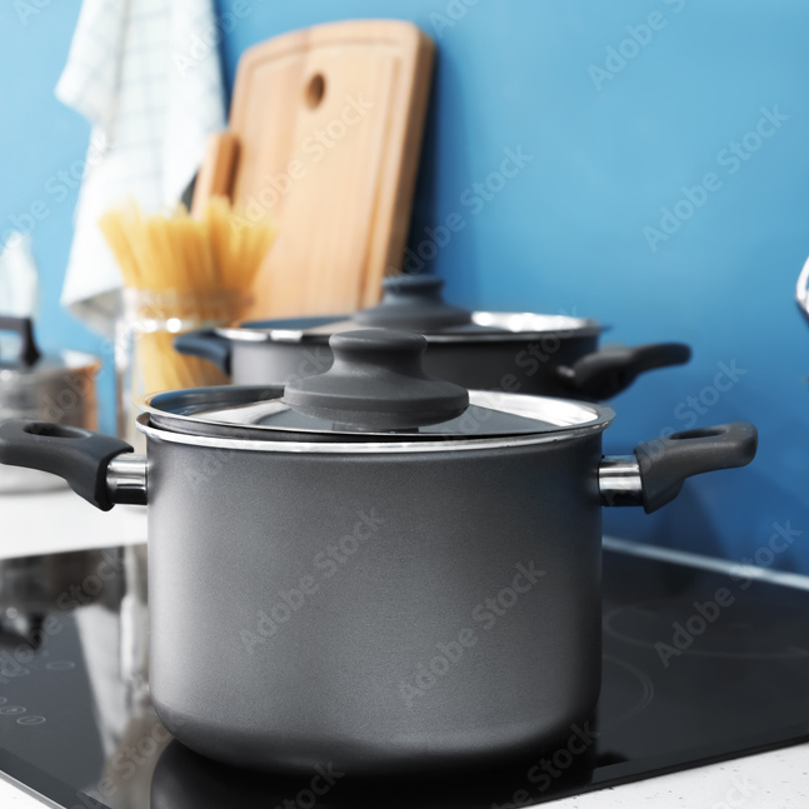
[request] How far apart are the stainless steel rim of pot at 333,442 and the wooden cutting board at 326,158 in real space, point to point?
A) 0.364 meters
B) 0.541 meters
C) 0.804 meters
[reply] C
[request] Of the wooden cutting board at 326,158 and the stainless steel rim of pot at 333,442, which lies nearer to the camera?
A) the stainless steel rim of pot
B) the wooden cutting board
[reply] A
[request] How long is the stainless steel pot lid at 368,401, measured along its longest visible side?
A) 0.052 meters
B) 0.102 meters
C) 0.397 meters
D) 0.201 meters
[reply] D
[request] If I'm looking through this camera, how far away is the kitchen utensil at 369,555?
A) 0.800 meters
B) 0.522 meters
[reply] A
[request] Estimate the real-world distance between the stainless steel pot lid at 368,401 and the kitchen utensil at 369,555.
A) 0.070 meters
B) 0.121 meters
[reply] A
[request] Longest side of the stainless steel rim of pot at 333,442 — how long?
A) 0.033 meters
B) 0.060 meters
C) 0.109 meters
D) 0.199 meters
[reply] D
